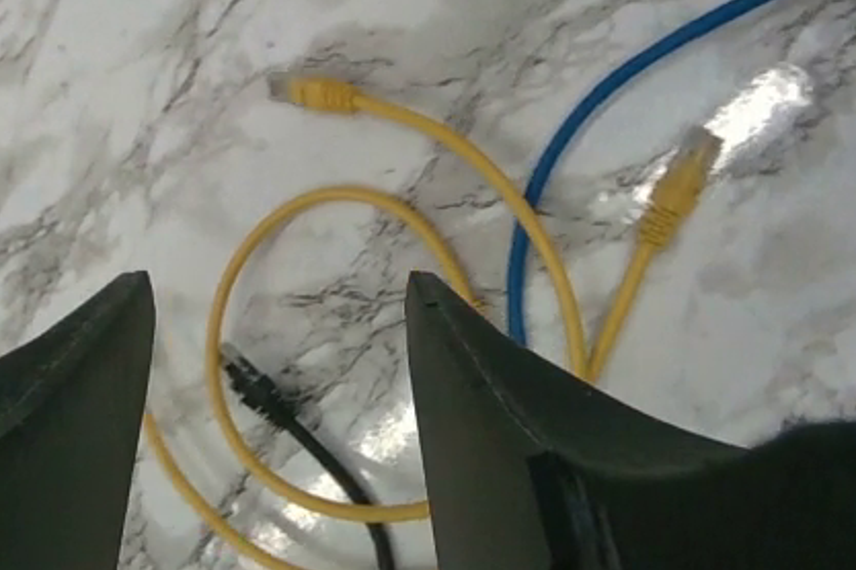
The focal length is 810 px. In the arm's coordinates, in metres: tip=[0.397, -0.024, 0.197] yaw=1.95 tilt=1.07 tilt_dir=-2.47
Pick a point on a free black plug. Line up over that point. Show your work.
Free black plug: pixel (249, 380)
Going straight down, the gripper lands at: (511, 290)
Offset right in the image ≈ -0.111 m
Offset up in the image ≈ -0.035 m
Image right, in the arm's axes = (cos(yaw), sin(yaw)) = (cos(1.95), sin(1.95)) = (-0.370, 0.929)
Image up, in the arm's axes = (-sin(yaw), cos(yaw)) = (-0.929, -0.370)
Move = offset right × image right + offset up × image up = -0.111 × (-0.370, 0.929) + (-0.035) × (-0.929, -0.370) = (0.074, -0.090) m
Target = tip + move = (0.397, -0.024) + (0.074, -0.090) = (0.471, -0.114) m
Distance to move = √(0.074² + (-0.090)²) = 0.117 m
Lined up before the move (within 0.02 m)? 0.117 ≥ 0.02, so no
